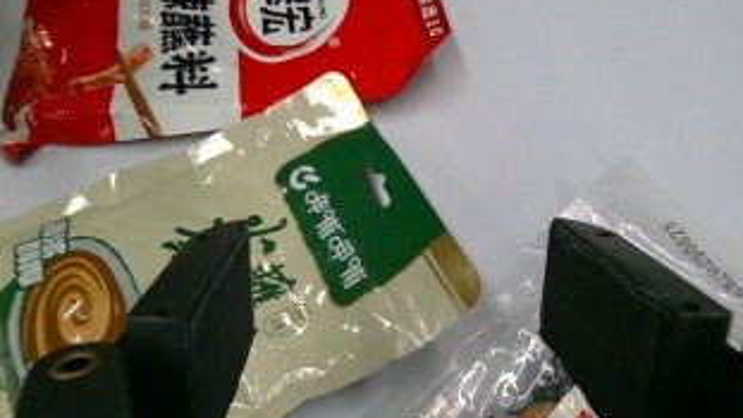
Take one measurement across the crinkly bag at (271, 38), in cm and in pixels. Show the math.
True size ≈ 20.1 cm
Edges: (20, 49), (448, 31)
Apparent size = sqrt((448 - 20)^2 + (49 - 31)^2) = 428 px
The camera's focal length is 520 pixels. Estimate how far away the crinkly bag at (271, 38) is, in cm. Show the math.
Depth = focal length * true size / apparent size = 520 * 20.1 / 428 = 24.4 cm
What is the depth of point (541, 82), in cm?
23.8
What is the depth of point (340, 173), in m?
0.212
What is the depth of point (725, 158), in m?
0.212
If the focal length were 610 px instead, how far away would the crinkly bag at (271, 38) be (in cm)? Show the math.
Depth = focal length * true size / apparent size = 610 * 20.1 / 428 = 28.6 cm
